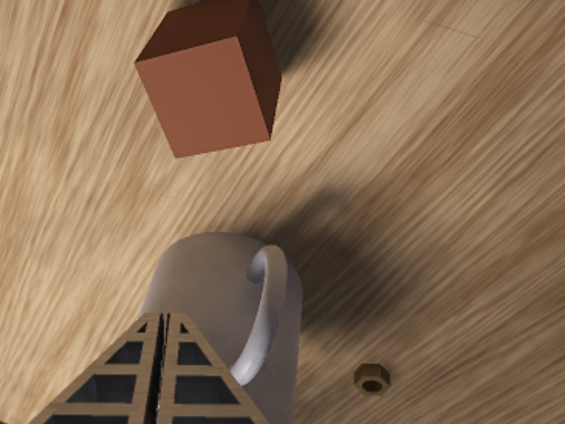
**What's the z-distance of the nut at x=372, y=379 from the camera, in cm?**
approx. 37.9cm

**Distance from the nut at x=372, y=379 to the spot at pixel x=398, y=169, in cm?**
approx. 15.3cm

**Depth of the spot at pixel x=398, y=169 from the viewer, in cm?**
approx. 29.1cm

**distance camera the spot at pixel x=154, y=5
Use cm.**
approx. 24.6cm

**does the spot at pixel x=231, y=101 sit closer to the lens than the spot at pixel x=325, y=356 does
Answer yes or no.**
yes

**Which would the camera see as farther away: the spot at pixel x=366, y=71 or the block at x=212, y=75?**
the spot at pixel x=366, y=71

**Along the viewing direction, how far away is the spot at pixel x=299, y=96, in cm?**
approx. 26.9cm

